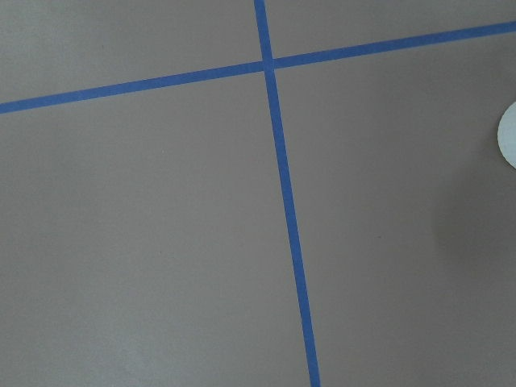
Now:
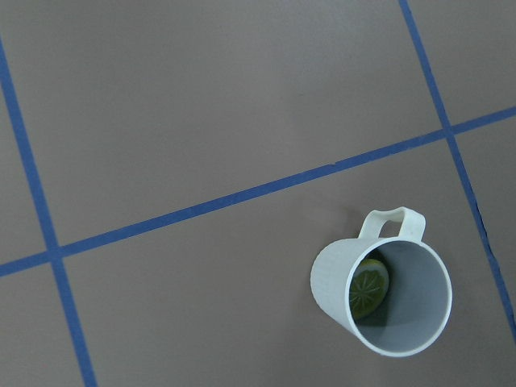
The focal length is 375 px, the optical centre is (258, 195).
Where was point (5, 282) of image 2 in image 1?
[225, 82]
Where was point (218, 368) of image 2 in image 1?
[394, 192]
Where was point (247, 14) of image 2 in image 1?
out of view
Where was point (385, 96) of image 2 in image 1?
out of view
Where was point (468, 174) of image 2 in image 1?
out of view
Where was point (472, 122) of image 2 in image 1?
out of view
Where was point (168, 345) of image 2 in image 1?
[353, 163]
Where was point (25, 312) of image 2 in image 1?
[239, 111]
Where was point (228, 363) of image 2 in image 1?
[404, 190]
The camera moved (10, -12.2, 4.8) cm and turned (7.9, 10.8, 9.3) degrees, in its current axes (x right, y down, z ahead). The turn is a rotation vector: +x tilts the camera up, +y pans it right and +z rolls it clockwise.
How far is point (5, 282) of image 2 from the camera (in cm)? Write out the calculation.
Same point in image 1: (225, 82)
Lens distortion: small
Corrected for the turn = (225, 82) rotated by (-7.9, -10.8, -9.3) degrees = (140, 146)
Disparity in y = 146 - 282 = -136 px
Pixels from centre = 146 - 195 = -49 px
Depth = (focal length * move down - pixels from centre * move ahead) / disparity = (375 * (-12.2) - (-49) * 4.8) / (-136) = (-4575 - (-235.2)) / (-136) = -4339.8 / (-136) = 31.9 cm
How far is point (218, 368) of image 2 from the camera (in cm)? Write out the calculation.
Same point in image 1: (394, 192)
Lens distortion: small
Corrected for the turn = (394, 192) rotated by (-7.9, -10.8, -9.3) degrees = (321, 227)
Disparity in y = 227 - 368 = -141 px
Pixels from centre = 227 - 195 = 32 px
Depth = (focal length * move down - pixels from centre * move ahead) / disparity = (375 * (-12.2) - 32 * 4.8) / (-141) = (-4575 - 153.6) / (-141) = -4728.6 / (-141) = 33.5 cm
